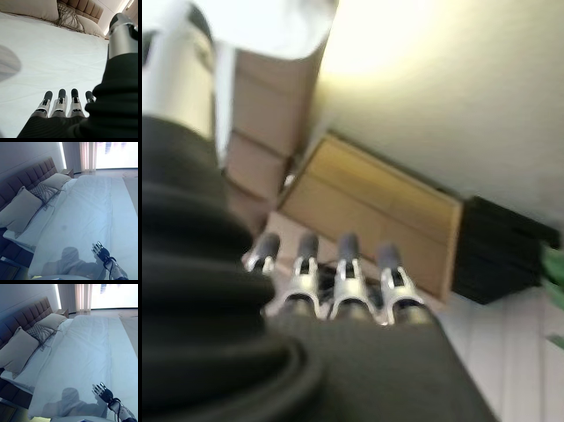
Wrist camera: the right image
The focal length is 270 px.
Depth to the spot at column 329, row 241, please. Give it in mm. It's about 658 millimetres away.
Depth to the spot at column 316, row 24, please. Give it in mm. It's about 273 millimetres away.
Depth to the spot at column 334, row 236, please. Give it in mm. It's about 665 millimetres away.
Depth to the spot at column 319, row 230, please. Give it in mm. It's about 656 millimetres away.
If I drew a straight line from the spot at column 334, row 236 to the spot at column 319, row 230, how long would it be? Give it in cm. Roughly 3.8 centimetres in a straight line.
